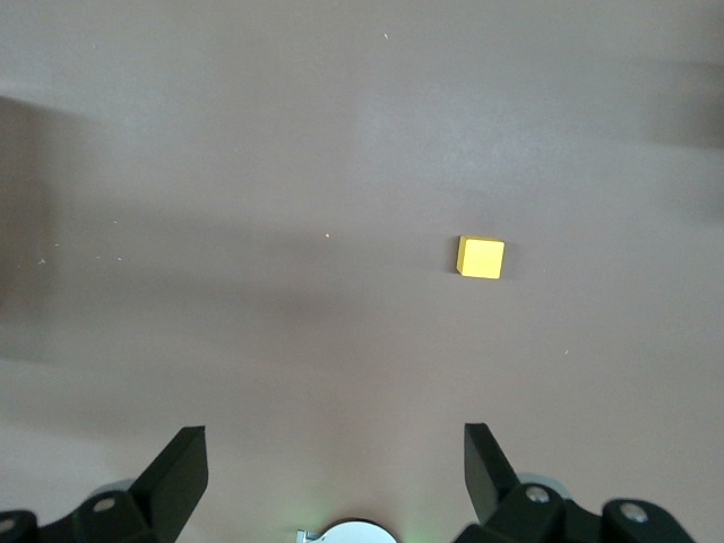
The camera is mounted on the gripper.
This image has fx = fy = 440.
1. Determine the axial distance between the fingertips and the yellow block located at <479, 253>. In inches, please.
16.4 inches along the approach axis.
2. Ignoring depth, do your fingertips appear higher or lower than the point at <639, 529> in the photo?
The fingertips are higher in the photo.
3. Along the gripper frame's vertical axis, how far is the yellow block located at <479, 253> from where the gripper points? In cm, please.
Move the gripper 3.7 centimetres up.
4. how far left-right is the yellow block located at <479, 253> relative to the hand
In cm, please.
Looks like 16.5 centimetres to the right.
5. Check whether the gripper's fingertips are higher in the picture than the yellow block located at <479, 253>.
No.
